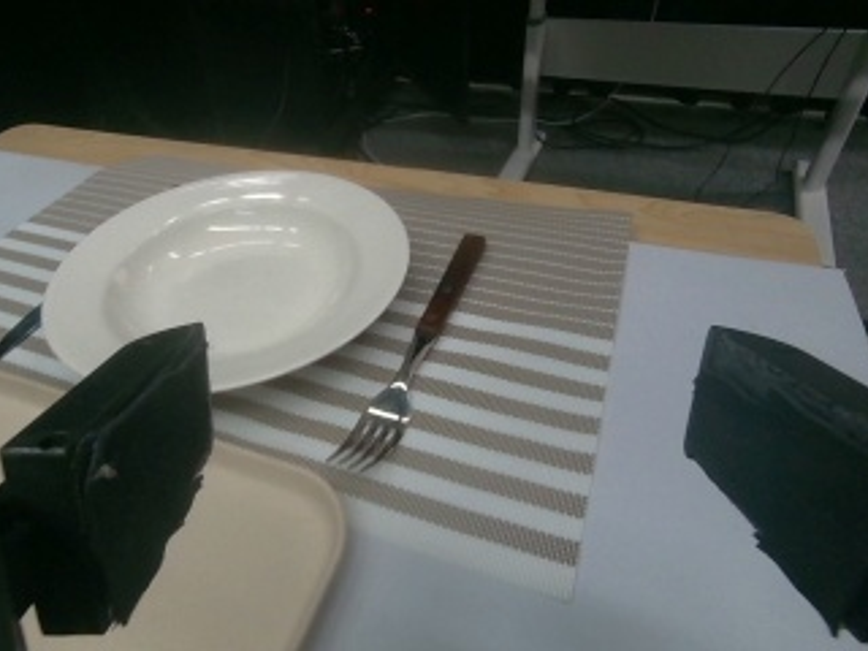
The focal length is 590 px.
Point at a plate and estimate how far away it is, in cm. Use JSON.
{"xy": [264, 253], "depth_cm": 39.7}
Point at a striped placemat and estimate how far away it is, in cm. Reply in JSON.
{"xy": [473, 497], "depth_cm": 26.1}
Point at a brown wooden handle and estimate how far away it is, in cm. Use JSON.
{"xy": [448, 291], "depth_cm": 35.6}
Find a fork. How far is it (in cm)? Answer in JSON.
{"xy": [381, 427], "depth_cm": 29.3}
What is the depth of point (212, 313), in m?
0.356
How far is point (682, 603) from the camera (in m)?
0.221
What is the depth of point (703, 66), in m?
1.462
